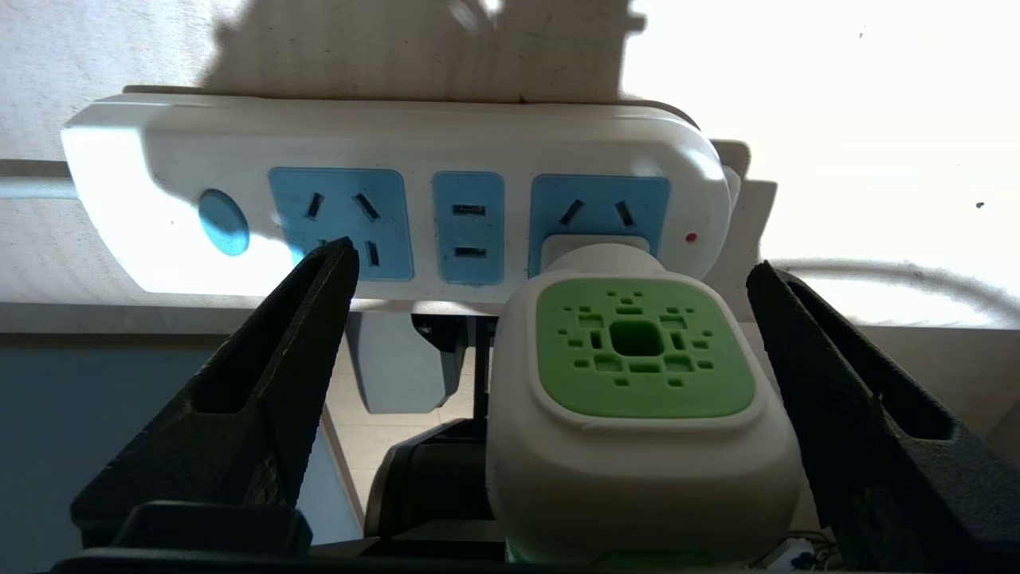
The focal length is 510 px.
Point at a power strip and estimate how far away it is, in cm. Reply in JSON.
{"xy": [225, 180], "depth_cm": 14.9}
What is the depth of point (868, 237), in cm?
19.4
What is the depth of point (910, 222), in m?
0.190
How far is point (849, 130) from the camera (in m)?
0.168
